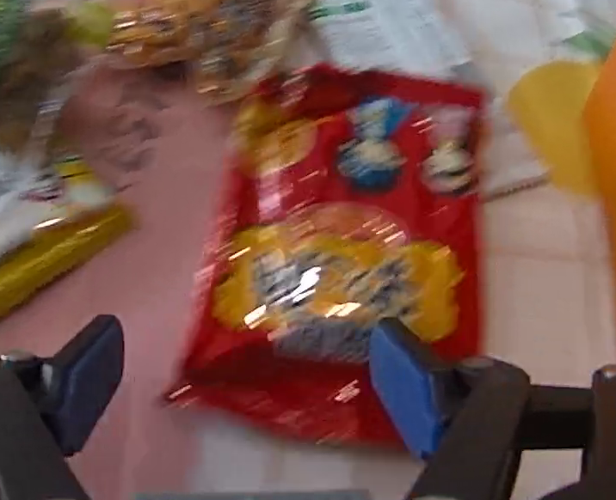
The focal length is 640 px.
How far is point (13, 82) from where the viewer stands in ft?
0.601

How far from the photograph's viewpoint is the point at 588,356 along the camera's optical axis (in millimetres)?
196

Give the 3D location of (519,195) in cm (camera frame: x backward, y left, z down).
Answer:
(-22.7, -7.7, -1.9)

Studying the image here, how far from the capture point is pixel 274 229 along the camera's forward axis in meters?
0.180

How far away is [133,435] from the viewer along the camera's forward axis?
0.173m

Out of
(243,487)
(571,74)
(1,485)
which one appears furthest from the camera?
(571,74)

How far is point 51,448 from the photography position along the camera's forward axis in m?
0.070

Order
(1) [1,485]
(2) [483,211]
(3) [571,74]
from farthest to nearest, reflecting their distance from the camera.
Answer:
(3) [571,74]
(2) [483,211]
(1) [1,485]

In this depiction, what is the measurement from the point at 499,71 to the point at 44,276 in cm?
19.7

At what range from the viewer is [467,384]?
0.099m

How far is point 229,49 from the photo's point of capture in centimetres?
23.2

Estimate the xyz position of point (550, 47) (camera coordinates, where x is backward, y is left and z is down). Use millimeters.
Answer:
(-272, -113, -90)

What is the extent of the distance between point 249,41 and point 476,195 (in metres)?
0.108

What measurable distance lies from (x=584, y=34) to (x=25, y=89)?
0.816 ft

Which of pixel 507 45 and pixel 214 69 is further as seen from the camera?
pixel 507 45

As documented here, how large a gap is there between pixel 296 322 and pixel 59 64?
0.359 feet

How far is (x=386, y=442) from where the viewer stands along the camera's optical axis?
6.68 inches

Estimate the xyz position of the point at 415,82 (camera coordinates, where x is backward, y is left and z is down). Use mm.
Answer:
(-205, -36, -54)

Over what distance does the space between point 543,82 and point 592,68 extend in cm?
3.2

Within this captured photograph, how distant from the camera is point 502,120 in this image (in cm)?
23.7

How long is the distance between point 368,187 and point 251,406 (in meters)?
0.071

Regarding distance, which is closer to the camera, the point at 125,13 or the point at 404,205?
the point at 404,205
